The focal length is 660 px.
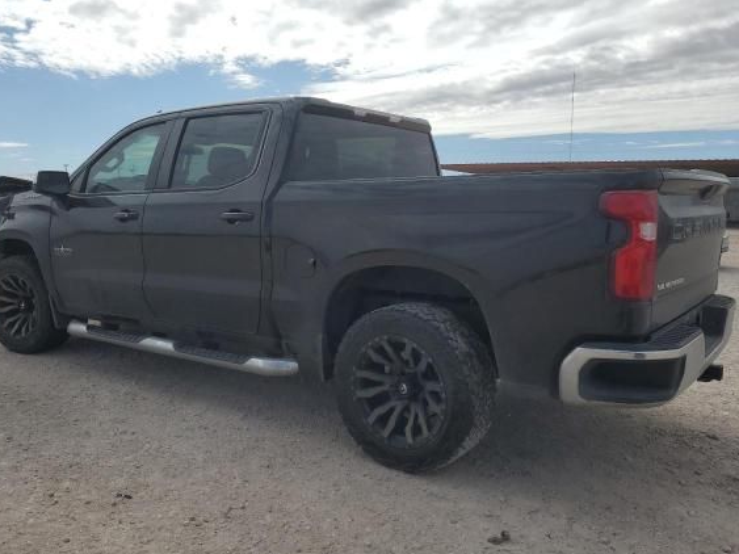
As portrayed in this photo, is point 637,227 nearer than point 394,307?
Yes

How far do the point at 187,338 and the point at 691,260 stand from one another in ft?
9.92

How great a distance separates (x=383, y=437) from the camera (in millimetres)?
3351

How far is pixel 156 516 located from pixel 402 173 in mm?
2886

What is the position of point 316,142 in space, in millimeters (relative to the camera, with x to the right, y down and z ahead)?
(-326, -833, 4132)

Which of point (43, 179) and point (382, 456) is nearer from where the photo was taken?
point (382, 456)

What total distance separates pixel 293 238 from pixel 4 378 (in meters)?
2.74

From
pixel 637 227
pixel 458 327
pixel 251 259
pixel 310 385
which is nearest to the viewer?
pixel 637 227

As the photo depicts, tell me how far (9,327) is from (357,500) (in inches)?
156

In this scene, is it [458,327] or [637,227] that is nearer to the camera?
[637,227]

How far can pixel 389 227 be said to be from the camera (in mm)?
3286

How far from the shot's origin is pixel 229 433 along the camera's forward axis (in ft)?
12.7

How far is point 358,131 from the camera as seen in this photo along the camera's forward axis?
447cm

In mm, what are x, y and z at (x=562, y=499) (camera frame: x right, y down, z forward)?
(905, 1045, 3107)

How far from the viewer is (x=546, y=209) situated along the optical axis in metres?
2.85

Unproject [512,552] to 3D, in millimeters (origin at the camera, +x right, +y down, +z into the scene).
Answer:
(575, 1106, 2656)

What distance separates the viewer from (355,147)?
4.42 metres

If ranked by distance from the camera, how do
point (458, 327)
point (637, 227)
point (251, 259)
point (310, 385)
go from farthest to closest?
1. point (310, 385)
2. point (251, 259)
3. point (458, 327)
4. point (637, 227)

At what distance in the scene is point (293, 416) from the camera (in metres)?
4.17

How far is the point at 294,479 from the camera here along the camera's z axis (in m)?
3.27

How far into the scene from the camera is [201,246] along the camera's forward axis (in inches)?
161

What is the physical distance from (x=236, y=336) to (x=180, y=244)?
0.70 metres

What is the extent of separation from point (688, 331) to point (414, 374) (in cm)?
131
